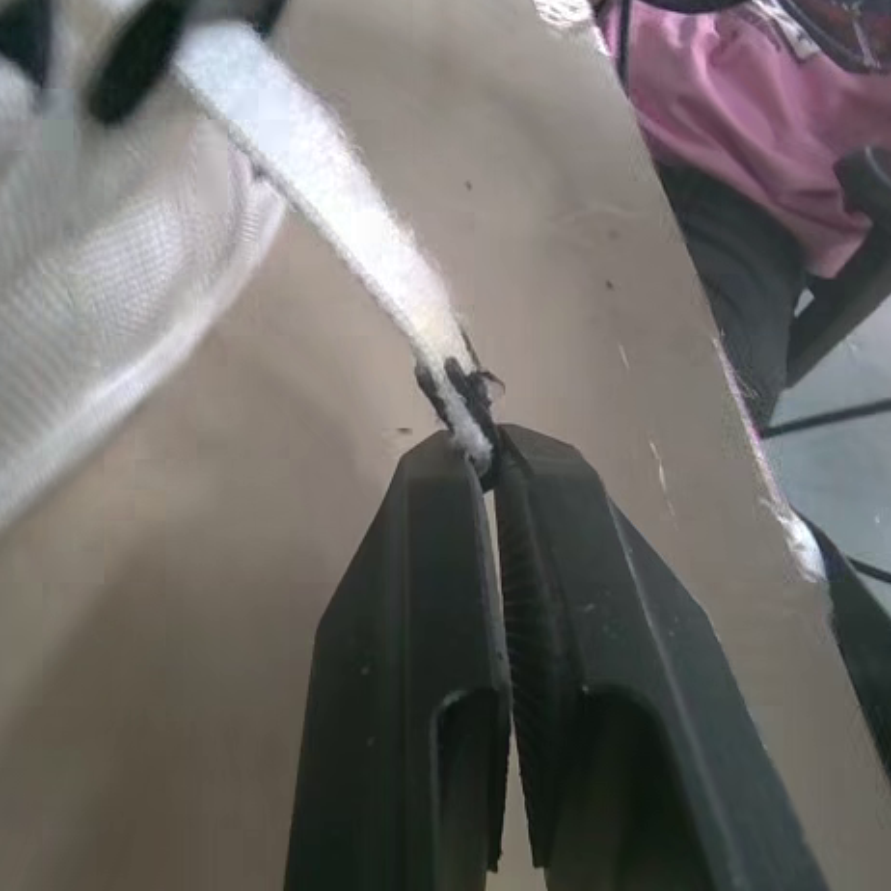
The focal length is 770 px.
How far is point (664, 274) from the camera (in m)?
0.21
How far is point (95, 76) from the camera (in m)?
0.07
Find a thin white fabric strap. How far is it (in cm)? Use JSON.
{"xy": [222, 85], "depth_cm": 7.0}
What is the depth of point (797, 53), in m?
0.74
